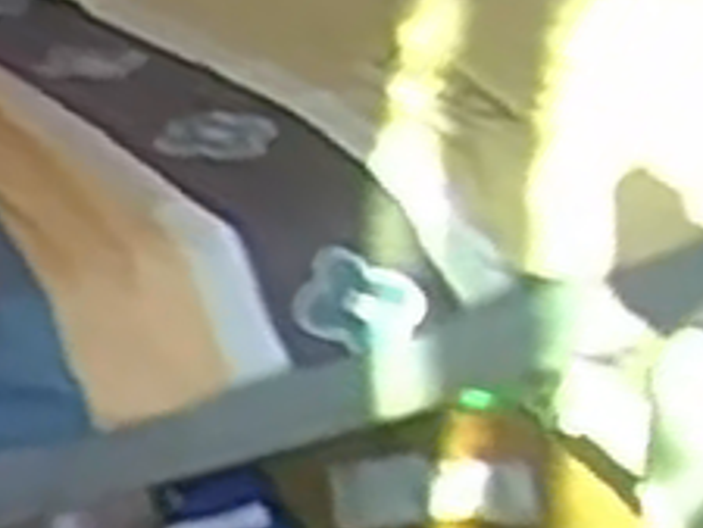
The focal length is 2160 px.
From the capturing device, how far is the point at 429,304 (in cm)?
106.1

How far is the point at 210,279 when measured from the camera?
3.315 ft

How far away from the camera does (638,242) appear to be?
3.632 feet

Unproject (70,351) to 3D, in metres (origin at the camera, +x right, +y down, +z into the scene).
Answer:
(-0.131, 0.041, 1.004)

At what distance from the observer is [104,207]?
1.030 meters

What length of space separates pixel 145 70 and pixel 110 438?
0.928 feet

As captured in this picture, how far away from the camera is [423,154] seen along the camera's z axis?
1.107 meters

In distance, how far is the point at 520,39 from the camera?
1242mm

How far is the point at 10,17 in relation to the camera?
1300mm

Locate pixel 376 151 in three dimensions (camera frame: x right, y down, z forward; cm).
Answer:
(1.2, -5.7, 111.1)

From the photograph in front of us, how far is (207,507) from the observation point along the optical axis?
1.314 meters

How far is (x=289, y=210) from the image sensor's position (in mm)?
1094

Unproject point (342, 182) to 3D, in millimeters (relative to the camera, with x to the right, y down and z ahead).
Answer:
(-5, -40, 1087)
